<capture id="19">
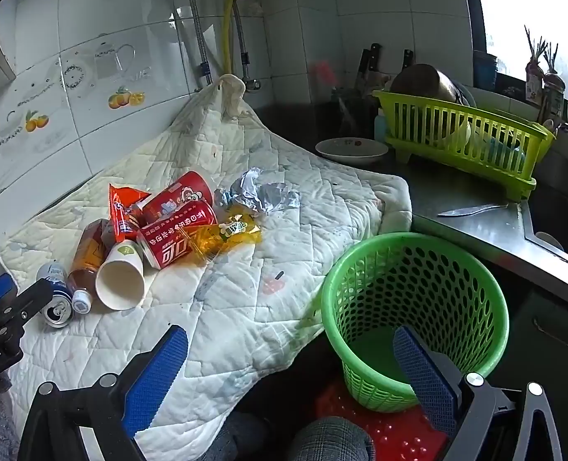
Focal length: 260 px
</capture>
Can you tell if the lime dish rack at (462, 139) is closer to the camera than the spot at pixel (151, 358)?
No
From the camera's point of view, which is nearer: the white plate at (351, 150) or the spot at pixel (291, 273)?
That would be the spot at pixel (291, 273).
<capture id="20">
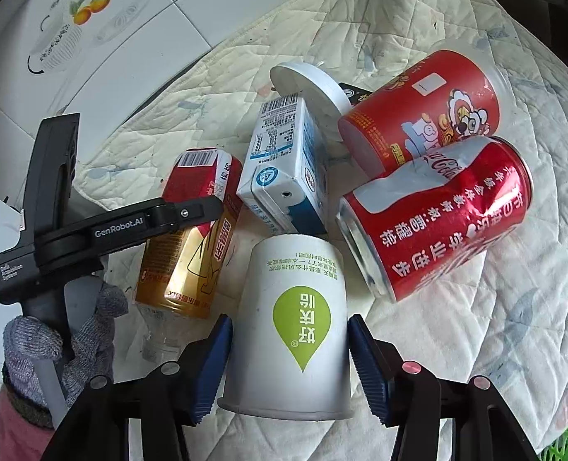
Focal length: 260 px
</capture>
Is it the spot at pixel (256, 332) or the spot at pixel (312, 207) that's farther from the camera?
That would be the spot at pixel (312, 207).
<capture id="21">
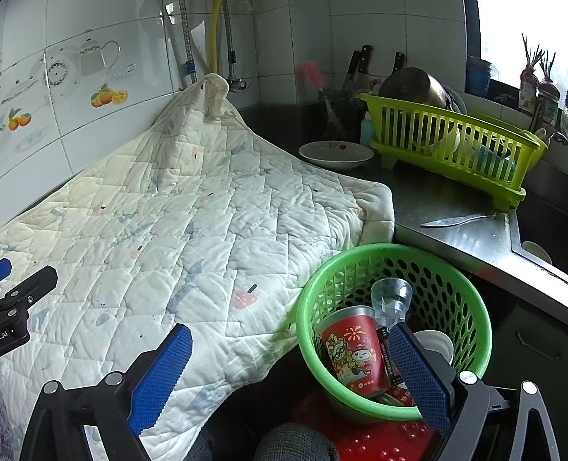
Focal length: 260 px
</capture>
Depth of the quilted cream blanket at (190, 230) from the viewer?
That's 393 millimeters.
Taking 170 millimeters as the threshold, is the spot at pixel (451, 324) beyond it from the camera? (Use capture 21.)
Yes
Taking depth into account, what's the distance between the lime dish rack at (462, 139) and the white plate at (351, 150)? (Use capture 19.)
Approximately 300 millimeters.
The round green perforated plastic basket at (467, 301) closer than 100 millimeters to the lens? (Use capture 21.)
No
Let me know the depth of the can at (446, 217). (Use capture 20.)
The can at (446, 217) sits about 95 millimeters away.
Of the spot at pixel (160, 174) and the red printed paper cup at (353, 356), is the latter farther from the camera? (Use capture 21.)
No
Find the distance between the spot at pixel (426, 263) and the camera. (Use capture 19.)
Estimated at 386 millimeters.
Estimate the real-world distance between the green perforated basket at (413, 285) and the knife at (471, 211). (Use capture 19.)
~181 millimeters
